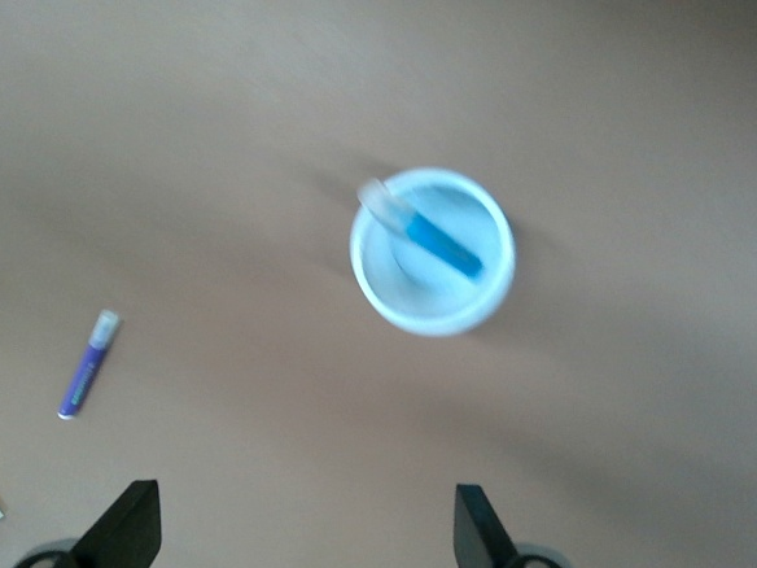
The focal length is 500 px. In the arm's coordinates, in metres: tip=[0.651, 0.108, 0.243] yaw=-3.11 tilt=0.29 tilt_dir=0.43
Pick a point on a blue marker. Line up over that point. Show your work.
Blue marker: at (395, 214)
Spot straight below the gripper: (412, 319)
Offset right in the image ~ 0.004 m
Offset up in the image ~ 0.085 m
Image right, in the arm's axes = (cos(yaw), sin(yaw)) = (cos(-3.11), sin(-3.11)) = (-1.000, -0.032)
Image up, in the arm's axes = (-sin(yaw), cos(yaw)) = (0.032, -1.000)
Move = offset right * image right + offset up * image up = 0.004 * (-1.000, -0.032) + 0.085 * (0.032, -1.000) = (-0.001, -0.085) m
Goal = tip + move = (0.651, 0.108) + (-0.001, -0.085) = (0.650, 0.023) m
Distance to move = sqrt((-0.001)**2 + (-0.085)**2) = 0.085 m
Lined up before moving (within 0.02 m)? 0.085 >= 0.02, so no
